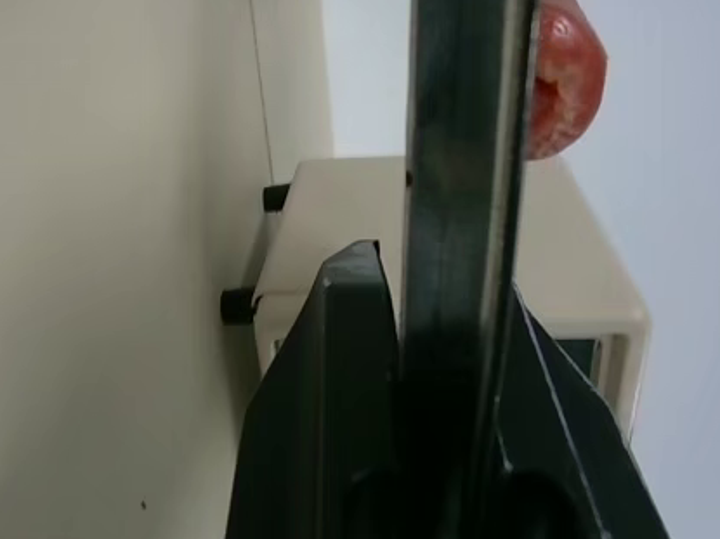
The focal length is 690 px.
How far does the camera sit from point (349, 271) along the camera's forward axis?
0.086 m

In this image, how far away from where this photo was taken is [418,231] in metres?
0.059

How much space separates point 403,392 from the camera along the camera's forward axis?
0.205 ft

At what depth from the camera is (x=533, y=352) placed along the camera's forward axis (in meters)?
0.073

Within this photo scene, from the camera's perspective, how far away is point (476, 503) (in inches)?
2.48

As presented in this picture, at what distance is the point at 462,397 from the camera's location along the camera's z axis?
0.061m

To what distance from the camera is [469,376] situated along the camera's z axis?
2.41 inches
